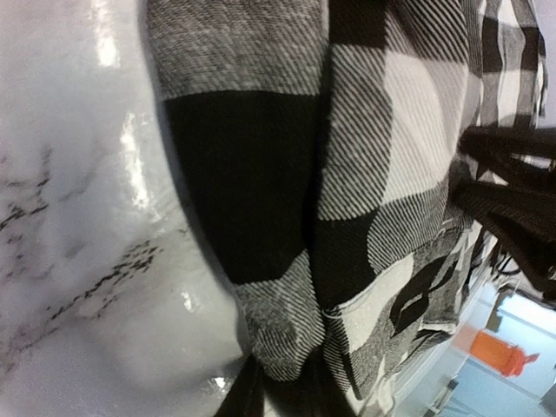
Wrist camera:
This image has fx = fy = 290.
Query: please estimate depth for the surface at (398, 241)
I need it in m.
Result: Around 0.080 m.
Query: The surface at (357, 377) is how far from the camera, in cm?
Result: Roughly 9.2 cm.
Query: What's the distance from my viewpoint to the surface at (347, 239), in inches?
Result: Approximately 2.7 in.
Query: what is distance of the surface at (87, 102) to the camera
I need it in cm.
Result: The camera is 4.4 cm from the surface at (87, 102).
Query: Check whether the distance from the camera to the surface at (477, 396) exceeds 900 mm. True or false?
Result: true
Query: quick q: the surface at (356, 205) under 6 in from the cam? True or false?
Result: true
